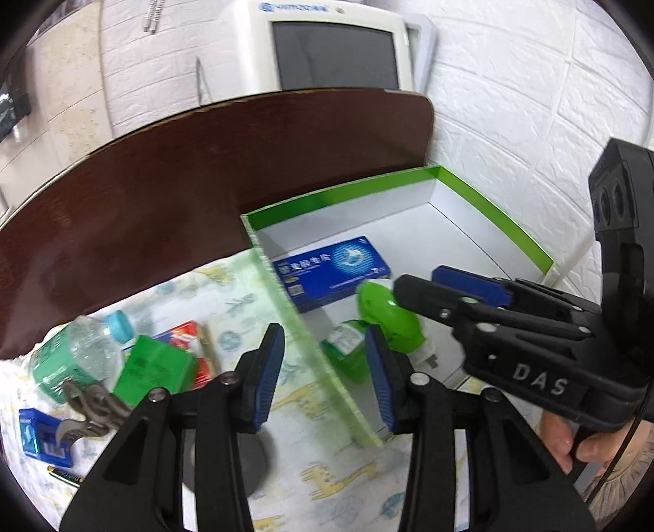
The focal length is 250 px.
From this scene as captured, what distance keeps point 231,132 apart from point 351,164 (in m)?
0.128

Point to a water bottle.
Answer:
(78, 354)

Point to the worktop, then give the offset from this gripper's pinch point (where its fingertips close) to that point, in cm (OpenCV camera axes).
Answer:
(233, 303), offset (-9.1, 0.0, 9.8)

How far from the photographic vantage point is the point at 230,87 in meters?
0.214

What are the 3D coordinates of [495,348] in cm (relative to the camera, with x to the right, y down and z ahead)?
(5.3, 2.6, 6.4)

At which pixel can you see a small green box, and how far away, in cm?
(153, 370), 14.0 cm

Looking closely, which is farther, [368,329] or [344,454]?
[344,454]

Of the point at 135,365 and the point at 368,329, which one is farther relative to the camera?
the point at 135,365

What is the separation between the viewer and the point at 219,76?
9.49 inches

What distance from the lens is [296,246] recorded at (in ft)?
0.890

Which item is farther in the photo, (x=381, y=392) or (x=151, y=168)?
(x=151, y=168)

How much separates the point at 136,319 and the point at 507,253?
43.3 cm

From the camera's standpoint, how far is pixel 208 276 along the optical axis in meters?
0.231

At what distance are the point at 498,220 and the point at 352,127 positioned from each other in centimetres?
20.7

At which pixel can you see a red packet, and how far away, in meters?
[190, 334], 0.186 meters

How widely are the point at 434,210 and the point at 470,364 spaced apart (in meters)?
0.314

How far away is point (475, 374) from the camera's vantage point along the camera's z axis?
0.069 meters

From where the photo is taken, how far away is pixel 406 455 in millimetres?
145

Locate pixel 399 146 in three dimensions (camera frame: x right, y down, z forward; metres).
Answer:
(0.082, -0.140, 0.258)

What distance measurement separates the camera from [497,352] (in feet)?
0.208

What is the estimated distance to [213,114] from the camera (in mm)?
144
